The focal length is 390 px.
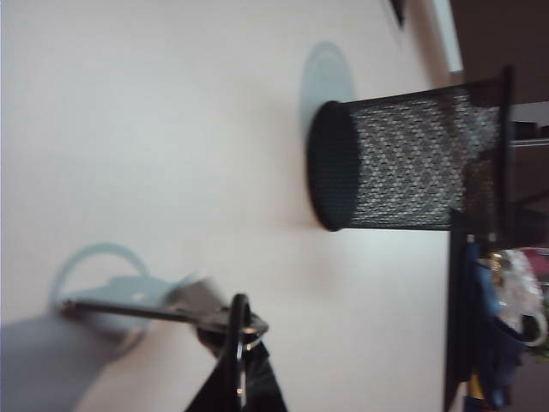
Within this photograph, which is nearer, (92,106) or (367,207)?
(92,106)

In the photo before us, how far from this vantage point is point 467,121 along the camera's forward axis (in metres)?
0.187

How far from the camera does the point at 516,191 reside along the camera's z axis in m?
1.115

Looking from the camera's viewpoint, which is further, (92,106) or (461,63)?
(461,63)

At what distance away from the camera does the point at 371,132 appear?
22.7cm

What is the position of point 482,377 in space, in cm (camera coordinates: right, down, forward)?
(37.7, 32.0, 73.5)

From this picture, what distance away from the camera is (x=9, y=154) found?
3.58 inches

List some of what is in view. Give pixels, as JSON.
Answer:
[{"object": "basket", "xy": [403, 164]}]

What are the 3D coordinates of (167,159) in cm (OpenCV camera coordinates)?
(-3.9, -1.6, 13.3)

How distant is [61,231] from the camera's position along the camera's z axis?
102mm

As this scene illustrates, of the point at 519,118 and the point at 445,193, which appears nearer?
the point at 445,193

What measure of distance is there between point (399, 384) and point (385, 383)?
5.5 centimetres

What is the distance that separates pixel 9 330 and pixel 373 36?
314mm

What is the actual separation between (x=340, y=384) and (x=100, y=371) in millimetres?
194

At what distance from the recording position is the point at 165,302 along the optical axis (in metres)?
0.133

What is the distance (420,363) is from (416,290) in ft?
0.329

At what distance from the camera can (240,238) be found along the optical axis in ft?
0.552

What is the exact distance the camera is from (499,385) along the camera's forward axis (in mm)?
728
